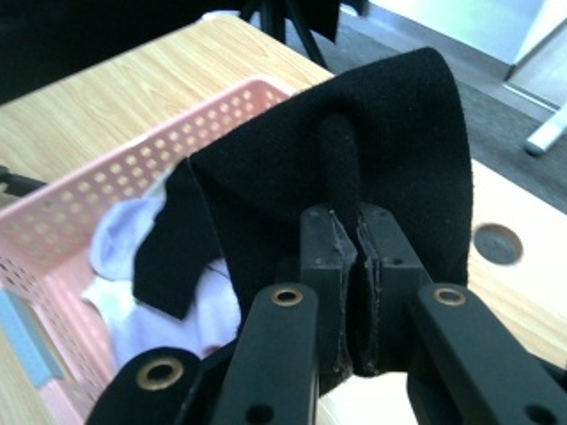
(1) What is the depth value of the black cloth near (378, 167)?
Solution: 4.6 in
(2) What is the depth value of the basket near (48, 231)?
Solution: 13.4 in
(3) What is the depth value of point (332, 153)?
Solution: 4.1 in
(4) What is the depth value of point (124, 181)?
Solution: 14.4 in
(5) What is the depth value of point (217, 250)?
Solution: 13.2 in
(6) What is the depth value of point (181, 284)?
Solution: 12.6 in
